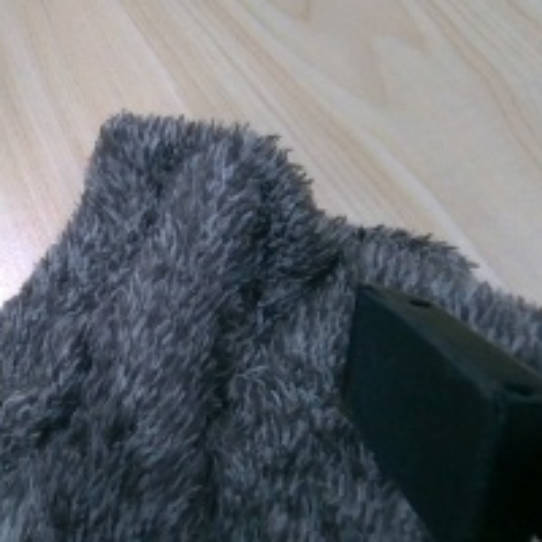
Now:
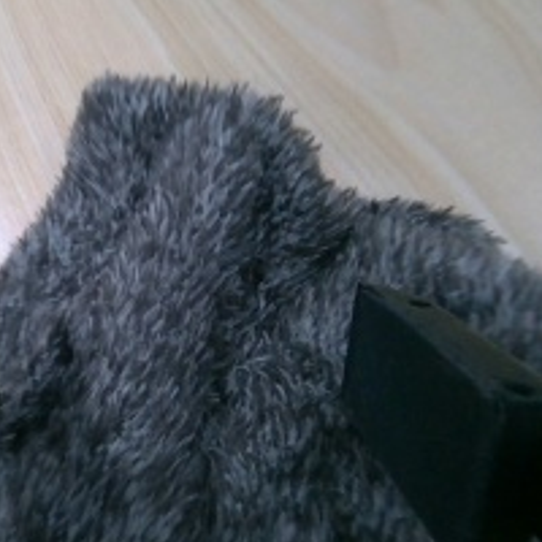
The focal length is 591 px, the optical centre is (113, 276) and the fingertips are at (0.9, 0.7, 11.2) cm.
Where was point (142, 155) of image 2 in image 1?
[153, 186]
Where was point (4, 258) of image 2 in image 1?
[27, 276]
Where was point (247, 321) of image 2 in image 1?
[247, 334]
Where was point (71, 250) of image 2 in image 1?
[89, 269]
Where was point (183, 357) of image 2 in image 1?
[189, 366]
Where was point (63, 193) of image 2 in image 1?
[82, 218]
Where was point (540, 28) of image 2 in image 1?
[514, 71]
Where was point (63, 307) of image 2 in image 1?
[83, 321]
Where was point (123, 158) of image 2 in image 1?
[136, 188]
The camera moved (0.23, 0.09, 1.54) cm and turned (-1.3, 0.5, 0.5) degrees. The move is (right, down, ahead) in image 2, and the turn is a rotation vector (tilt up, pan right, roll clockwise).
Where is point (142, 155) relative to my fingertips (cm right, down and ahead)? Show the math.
Match in image 1: (153, 186)
Lens distortion: small
Without the rotation = (153, 186) rotated by (1.3, -0.5, -0.5) degrees = (147, 172)
Disparity in y = 172 - 155 = 17 px
Pixels from centre = 172 - 276 = -104 px
Depth = (focal length * move down - pixels from centre * move ahead) / disparity = (591 * 0.09 - (-104) * 1.54) / 17 = (53.19 - (-160.16)) / 17 = 213.35 / 17 = 12.5 cm
Right of the camera = (x - centre x) * depth / focal length = (142 - 113) * 12.5 / 591 = 0.6 cm
Down from the camera = (y - centre y) * depth / focal length = (155 - 276) * 12.5 / 591 = -2.6 cm
From the fingertips = (right, down, depth) - fingertips = (0.6, -2.6, 12.5) - (0.9, 0.7, 11.2) = (-0.3, -3.3, 1.3) cm
Between the fingers? no
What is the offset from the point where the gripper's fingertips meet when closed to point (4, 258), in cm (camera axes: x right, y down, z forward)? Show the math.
Match in image 1: (27, 276)
Lens distortion: small
Without the rotation = (27, 276) rotated by (1.3, -0.5, -0.5) degrees = (22, 263)
Disparity in x = 22 - 4 = 18 px
Pixels from centre = 22 - 113 = -91 px
Depth = (focal length * move right - pixels from centre * move ahead) / disparity = (591 * 0.23 - (-91) * 1.54) / 18 = (135.93 - (-140.14)) / 18 = 276.07 / 18 = 15.3 cm
Right of the camera = (x - centre x) * depth / focal length = (4 - 113) * 15.3 / 591 = -2.8 cm
Down from the camera = (y - centre y) * depth / focal length = (258 - 276) * 15.3 / 591 = -0.5 cm
From the fingertips = (right, down, depth) - fingertips = (-2.8, -0.5, 15.3) - (0.9, 0.7, 11.2) = (-3.7, -1.2, 4.1) cm
Between the fingers? no
